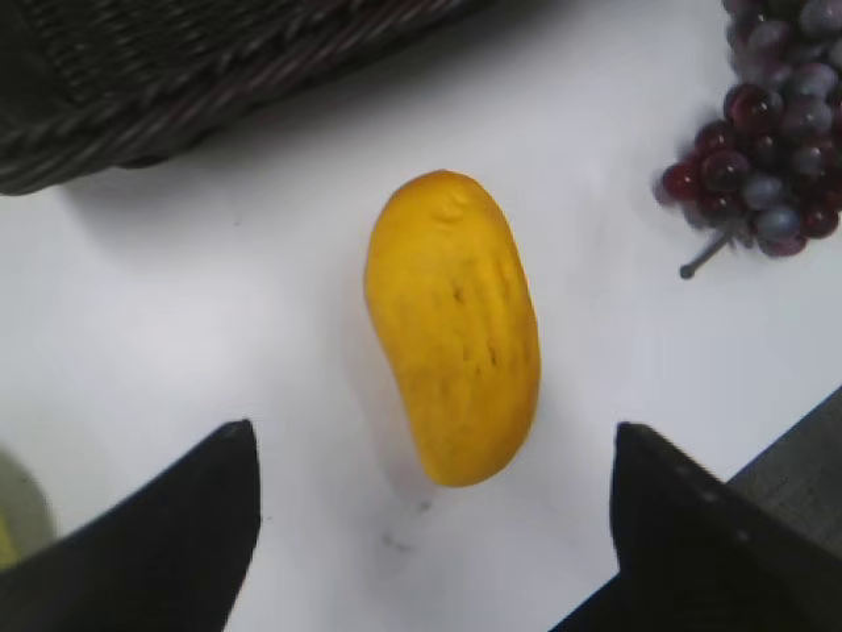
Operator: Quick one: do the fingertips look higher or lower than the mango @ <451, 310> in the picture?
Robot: lower
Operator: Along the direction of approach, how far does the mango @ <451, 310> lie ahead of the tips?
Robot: 11.2 centimetres
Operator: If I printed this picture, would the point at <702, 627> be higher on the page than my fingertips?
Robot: no
